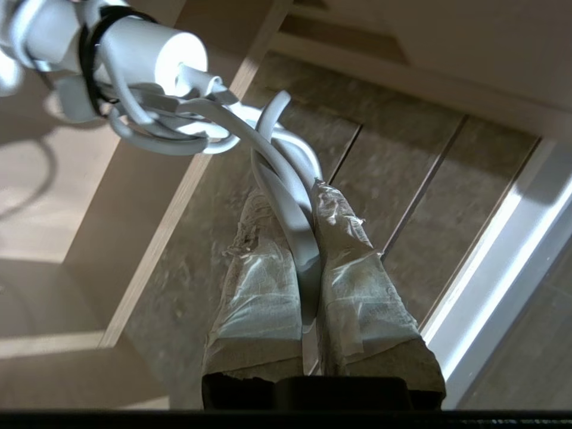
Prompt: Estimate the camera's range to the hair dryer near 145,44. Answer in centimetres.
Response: 19.4 centimeters

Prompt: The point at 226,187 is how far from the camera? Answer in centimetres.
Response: 48.8 centimeters

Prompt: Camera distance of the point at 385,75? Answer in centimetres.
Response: 34.3 centimeters

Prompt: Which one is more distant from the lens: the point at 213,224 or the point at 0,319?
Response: The point at 213,224

